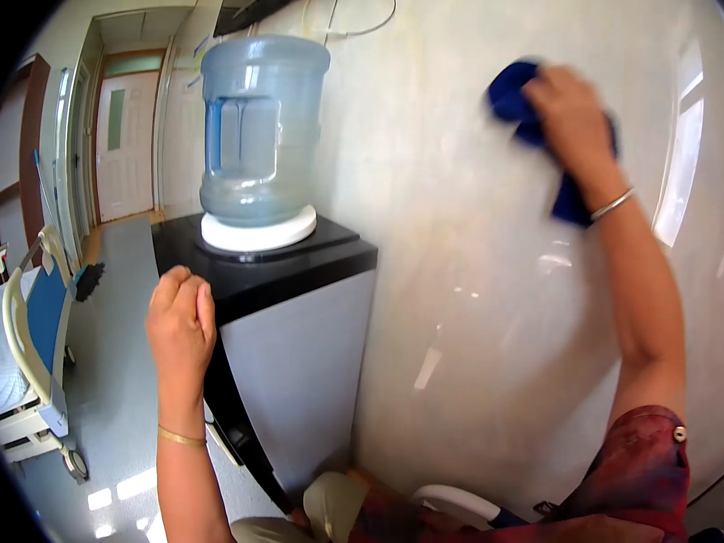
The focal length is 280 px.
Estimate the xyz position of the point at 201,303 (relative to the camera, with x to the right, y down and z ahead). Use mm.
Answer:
(-156, 30, 237)

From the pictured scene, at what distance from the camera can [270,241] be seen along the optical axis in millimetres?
376

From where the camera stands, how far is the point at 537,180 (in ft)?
0.927

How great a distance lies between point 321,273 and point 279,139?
0.176 m

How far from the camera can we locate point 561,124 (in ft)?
0.630

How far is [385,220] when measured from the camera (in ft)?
1.557

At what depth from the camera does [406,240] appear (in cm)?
45.3

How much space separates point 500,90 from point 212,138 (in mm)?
362

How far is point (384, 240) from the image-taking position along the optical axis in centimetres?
48.7

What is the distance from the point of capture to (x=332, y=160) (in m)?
0.532

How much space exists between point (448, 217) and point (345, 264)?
0.164 metres

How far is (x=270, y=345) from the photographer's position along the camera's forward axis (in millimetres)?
345

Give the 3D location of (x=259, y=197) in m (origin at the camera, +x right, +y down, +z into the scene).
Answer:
(-0.147, -0.104, 0.369)

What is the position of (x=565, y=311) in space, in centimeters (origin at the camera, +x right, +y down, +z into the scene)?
(27.4, 5.5, 30.2)

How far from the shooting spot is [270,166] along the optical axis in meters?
0.316
